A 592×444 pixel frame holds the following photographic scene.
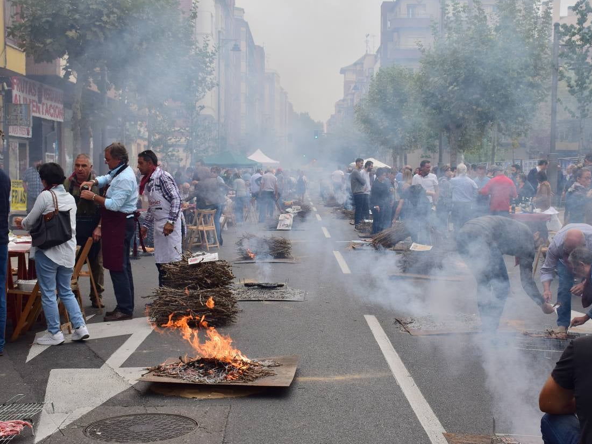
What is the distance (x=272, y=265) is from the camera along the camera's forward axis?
12396 millimetres

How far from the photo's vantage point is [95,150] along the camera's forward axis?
3253 centimetres

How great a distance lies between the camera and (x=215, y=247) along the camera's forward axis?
50.3ft

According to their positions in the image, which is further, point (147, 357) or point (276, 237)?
point (276, 237)

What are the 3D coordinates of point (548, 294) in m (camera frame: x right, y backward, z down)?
(2.21, -5.99, 0.63)

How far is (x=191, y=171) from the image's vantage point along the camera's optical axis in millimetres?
29462

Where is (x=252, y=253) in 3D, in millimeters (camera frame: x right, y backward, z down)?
(-840, -13235, 606)

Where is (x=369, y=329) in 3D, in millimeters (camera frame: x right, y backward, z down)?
(780, -7255, 1141)

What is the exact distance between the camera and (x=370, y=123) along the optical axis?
53.4m

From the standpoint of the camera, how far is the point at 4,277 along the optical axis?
244 inches

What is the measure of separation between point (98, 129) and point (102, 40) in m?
5.24

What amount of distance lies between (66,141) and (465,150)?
19709 mm

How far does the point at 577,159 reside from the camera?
82.6ft

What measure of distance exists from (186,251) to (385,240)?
629 cm

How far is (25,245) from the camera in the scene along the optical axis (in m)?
7.45

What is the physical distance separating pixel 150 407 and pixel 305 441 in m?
1.25

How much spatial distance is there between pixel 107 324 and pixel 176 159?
33.7 m

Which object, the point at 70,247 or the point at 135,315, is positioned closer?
the point at 70,247

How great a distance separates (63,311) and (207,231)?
876 cm

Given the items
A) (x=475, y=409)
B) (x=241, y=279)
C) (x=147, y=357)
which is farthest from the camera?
(x=241, y=279)

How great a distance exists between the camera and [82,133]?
62.1 feet

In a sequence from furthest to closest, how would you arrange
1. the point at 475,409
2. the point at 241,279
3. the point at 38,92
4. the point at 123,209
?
the point at 38,92
the point at 241,279
the point at 123,209
the point at 475,409
